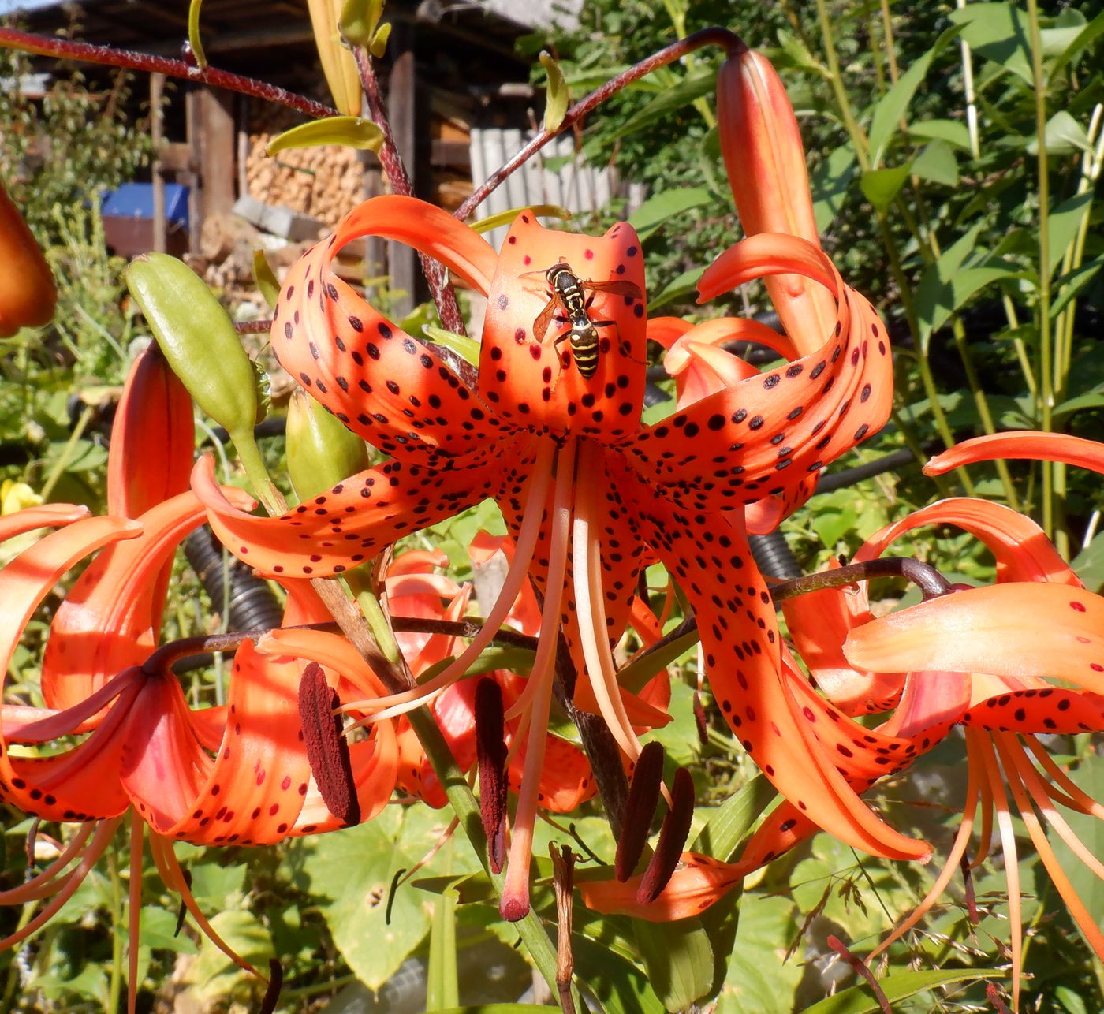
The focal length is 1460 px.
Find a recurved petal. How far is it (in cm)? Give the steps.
Position in the image: (765, 683)
Edge pixels: (669, 514), (871, 851)
Size in pixels = √((871 − 669)² + (851 − 514)²) = 393 px
Physical size ≈ 5.4 cm
Depth = focal length × physical size / size in pixels = 1460 × 5.4 / 393 = 20.1 cm
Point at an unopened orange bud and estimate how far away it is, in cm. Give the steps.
Position in the image: (772, 184)
Edge pixels: (741, 54), (814, 348)
Size in pixels = √((814 − 741)² + (348 − 54)²) = 303 px
Physical size ≈ 4.8 cm
Depth = focal length × physical size / size in pixels = 1460 × 4.8 / 303 = 23.1 cm
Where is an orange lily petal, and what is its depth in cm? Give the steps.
Position in the image: (351, 513)
Edge pixels: (222, 539), (530, 460)
Size in pixels = √((530 − 222)² + (539 − 460)²) = 318 px
Physical size ≈ 4.4 cm
Depth = focal length × physical size / size in pixels = 1460 × 4.4 / 318 = 20.2 cm
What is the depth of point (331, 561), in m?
0.200
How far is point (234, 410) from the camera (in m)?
0.200
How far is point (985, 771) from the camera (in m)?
0.236
